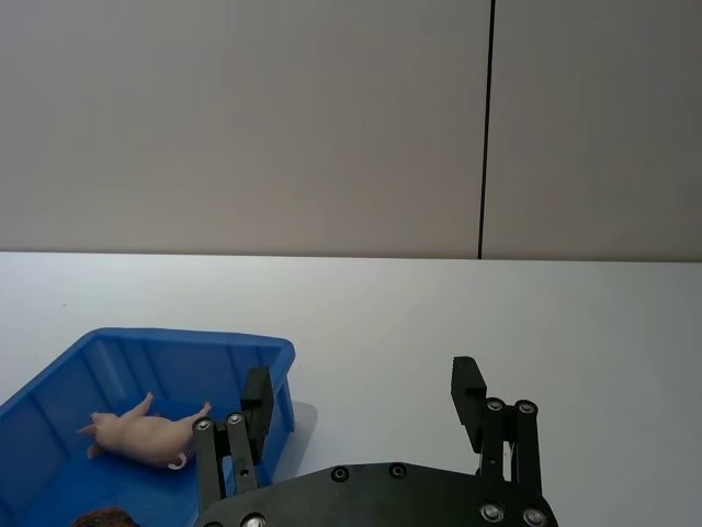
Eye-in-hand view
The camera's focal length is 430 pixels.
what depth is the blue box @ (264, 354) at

0.318 meters

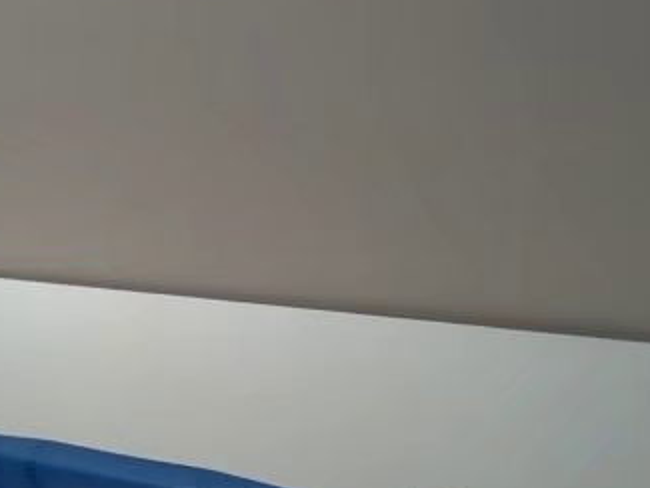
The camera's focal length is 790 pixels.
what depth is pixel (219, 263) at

0.577 meters

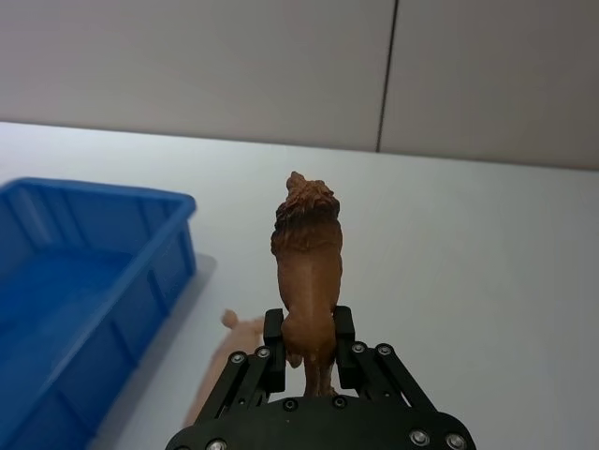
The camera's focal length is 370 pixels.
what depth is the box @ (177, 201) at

0.304 meters

